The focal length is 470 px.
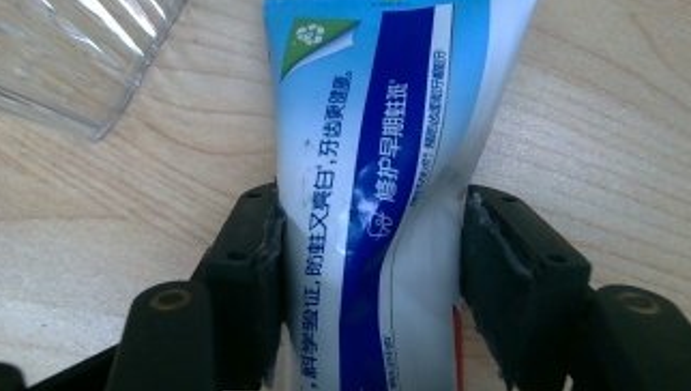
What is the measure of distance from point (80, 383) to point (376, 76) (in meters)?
0.062

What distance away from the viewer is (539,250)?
0.069m

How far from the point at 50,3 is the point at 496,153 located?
11.3 centimetres

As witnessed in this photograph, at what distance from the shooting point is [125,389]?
50mm

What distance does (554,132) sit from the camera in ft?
0.379

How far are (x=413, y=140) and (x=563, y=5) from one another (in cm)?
7.3

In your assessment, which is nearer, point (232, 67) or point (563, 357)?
point (563, 357)

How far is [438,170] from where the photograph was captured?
0.076 meters

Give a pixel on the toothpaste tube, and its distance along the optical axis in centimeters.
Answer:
[389, 142], 7.5 centimeters

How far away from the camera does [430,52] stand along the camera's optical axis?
0.076m

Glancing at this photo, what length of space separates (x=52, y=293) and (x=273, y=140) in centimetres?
6.3

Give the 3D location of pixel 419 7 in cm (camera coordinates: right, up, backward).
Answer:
(1.2, 3.1, -7.9)

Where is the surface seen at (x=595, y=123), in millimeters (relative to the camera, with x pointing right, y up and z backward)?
(62, 18, -116)

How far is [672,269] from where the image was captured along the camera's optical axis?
0.376ft

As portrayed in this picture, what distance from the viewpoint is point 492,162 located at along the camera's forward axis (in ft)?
0.375

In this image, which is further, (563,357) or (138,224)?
(138,224)

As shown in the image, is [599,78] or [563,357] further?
[599,78]

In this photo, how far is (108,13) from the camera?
4.36 inches

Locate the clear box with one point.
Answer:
(46, 22)
